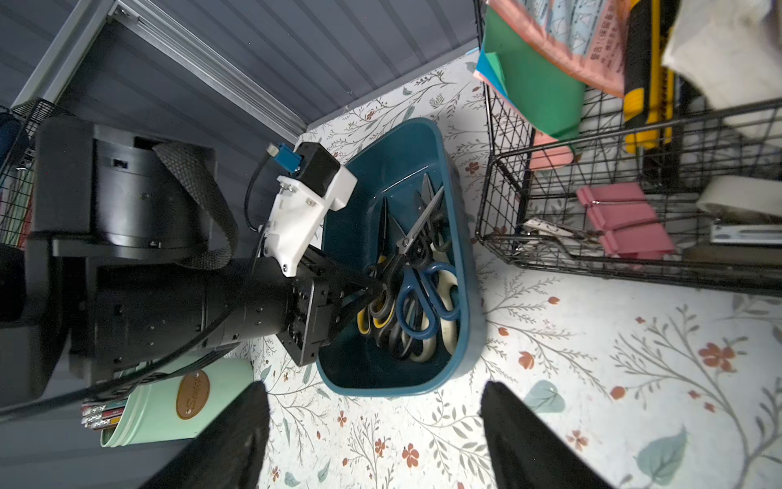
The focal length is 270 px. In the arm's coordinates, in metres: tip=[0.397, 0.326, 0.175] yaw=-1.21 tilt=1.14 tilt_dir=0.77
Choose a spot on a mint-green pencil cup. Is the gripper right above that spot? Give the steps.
Mint-green pencil cup: at (172, 408)
Where the gripper would land: (523, 404)
Offset right in the image: about -0.402 m
Offset up in the image: about -0.004 m
Image right, in the arm's axes = (cos(yaw), sin(yaw)) = (cos(-1.21), sin(-1.21)) = (0.353, -0.936)
Image up, in the arm's axes = (-sin(yaw), cos(yaw)) = (0.936, 0.353)
Move = offset right * image right + offset up * image up = -0.402 * (0.353, -0.936) + (-0.004) * (0.936, 0.353) = (-0.146, 0.375) m
New position = tip + move = (0.397, 0.326) + (-0.146, 0.375) = (0.251, 0.701) m
Distance to move = sqrt((-0.146)^2 + 0.375^2) = 0.402 m
Lined up (within 0.02 m)? 0.402 >= 0.02, so no
